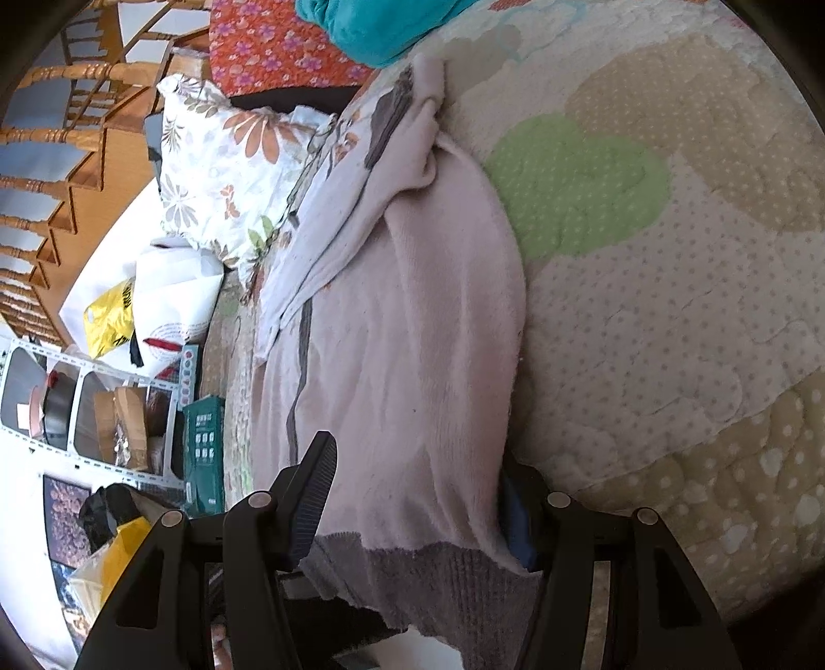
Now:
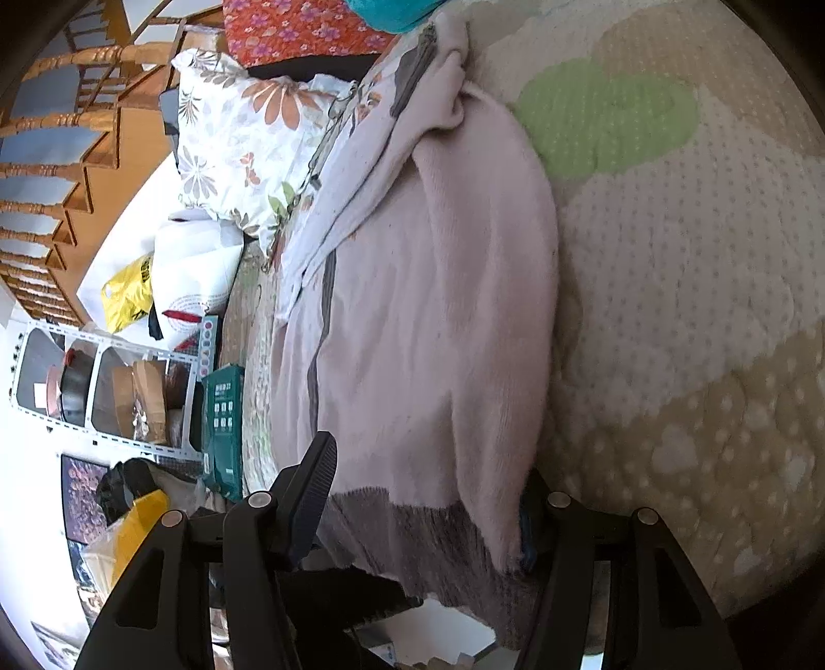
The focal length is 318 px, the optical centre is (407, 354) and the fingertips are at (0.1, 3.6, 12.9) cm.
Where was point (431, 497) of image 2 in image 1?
[401, 542]
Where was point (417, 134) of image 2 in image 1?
[389, 195]
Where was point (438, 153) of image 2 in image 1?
[410, 216]
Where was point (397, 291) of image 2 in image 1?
[369, 353]
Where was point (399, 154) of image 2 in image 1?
[371, 214]
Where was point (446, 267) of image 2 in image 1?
[418, 342]
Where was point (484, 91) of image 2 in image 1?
[457, 145]
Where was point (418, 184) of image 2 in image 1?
[390, 245]
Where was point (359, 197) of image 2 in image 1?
[334, 248]
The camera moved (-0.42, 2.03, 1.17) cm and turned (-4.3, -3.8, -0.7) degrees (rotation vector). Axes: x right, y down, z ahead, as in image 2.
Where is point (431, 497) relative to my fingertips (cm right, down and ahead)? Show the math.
Match in image 1: (401, 542)
Lens distortion: too large to triangulate
Depth ≈ 13.3 cm
Right of the camera ≈ 1.1 cm
Down from the camera ≈ 6.5 cm
From the fingertips = (right, down, depth) - fingertips = (1.1, 6.5, 13.3) - (0.1, 3.6, 12.9) = (1.0, 2.9, 0.4) cm
Would the fingertips close on that exact spot? no
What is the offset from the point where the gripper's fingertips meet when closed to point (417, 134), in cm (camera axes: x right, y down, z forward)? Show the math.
Match in image 1: (389, 195)
Lens distortion: too large to triangulate
Depth ≈ 15.8 cm
Right of the camera ≈ 0.6 cm
Down from the camera ≈ -13.3 cm
From the fingertips = (right, down, depth) - fingertips = (0.6, -13.3, 15.8) - (0.1, 3.6, 12.9) = (0.5, -16.9, 2.9) cm
Would the fingertips close on that exact spot? no
